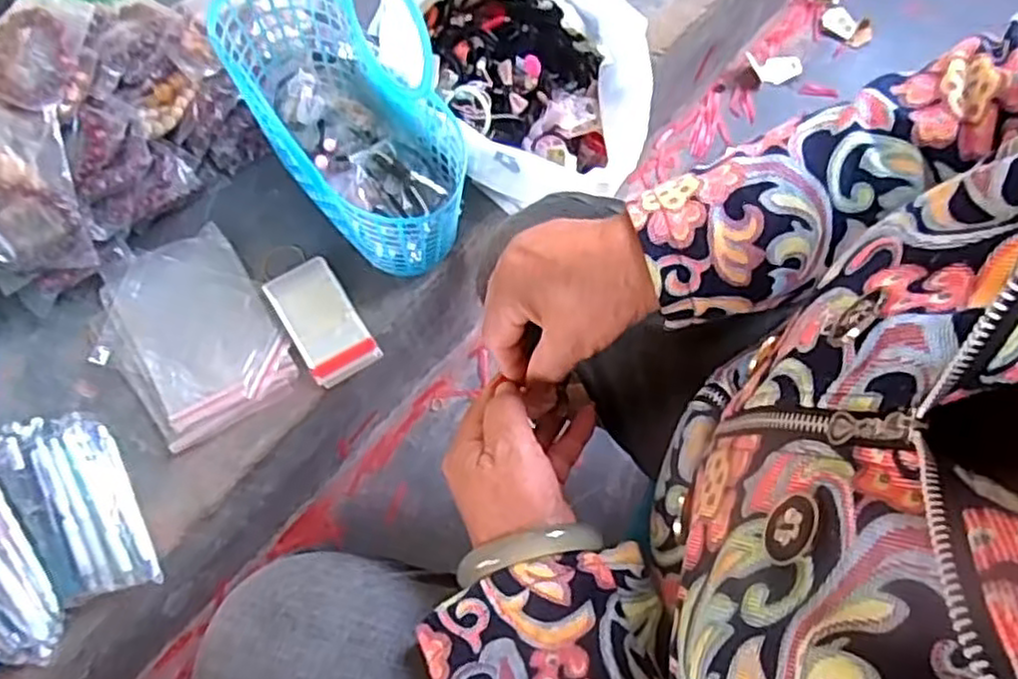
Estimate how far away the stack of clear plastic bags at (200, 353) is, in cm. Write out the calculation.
Endpoints: (132, 255), (233, 425)
Physical size ≈ 19.1 cm
Apparent size = √((233 − 132)² + (425 − 255)²) = 198 px
Focal length ≈ 720 px
Distance from the camera = focal length × physical size ÷ apparent size = 720 × 19.1 ÷ 198 = 69.5 cm
